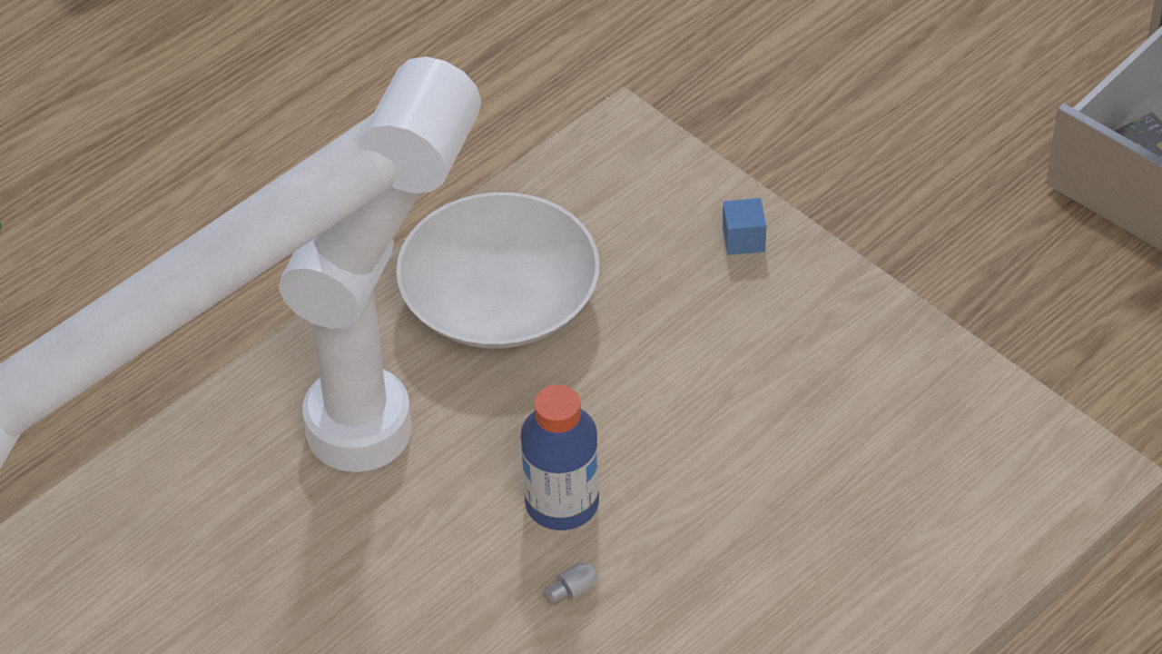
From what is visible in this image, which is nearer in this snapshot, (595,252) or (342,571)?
(342,571)

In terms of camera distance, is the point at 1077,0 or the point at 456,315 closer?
the point at 456,315

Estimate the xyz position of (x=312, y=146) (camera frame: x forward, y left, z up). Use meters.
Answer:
(3.347, 0.323, 0.217)

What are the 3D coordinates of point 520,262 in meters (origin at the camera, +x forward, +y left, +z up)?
(2.038, 0.044, 0.047)

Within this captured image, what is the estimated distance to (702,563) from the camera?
1865 millimetres

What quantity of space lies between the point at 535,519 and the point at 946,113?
159.3cm

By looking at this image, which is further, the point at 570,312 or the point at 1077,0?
the point at 1077,0

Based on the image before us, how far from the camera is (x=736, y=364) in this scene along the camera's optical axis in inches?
77.80

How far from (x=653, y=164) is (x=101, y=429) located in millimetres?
1154

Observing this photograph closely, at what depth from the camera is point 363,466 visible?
191.3 centimetres

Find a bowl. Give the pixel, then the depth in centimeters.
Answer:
[497, 269], 203.5 centimeters

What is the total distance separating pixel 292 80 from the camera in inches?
134.69

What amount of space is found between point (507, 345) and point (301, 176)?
317 mm

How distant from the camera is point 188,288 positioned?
1.693 m

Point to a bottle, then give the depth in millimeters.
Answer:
(560, 460), 1828 millimeters

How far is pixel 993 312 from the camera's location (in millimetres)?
3151

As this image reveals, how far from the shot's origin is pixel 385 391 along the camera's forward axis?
191.1cm

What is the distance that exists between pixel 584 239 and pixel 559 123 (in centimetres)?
136.1

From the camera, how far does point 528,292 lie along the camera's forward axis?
202.0 centimetres
